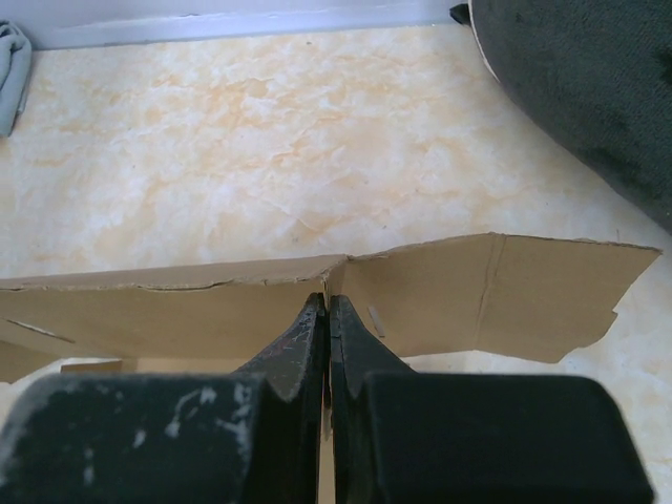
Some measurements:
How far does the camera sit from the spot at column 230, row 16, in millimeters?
around 523 mm
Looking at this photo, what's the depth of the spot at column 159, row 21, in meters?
around 0.553 m
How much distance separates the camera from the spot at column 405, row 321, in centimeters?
around 27.8 cm
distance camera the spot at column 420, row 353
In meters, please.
around 0.331 m
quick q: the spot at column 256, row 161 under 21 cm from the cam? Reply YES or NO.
NO
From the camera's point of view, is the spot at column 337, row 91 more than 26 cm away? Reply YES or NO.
YES
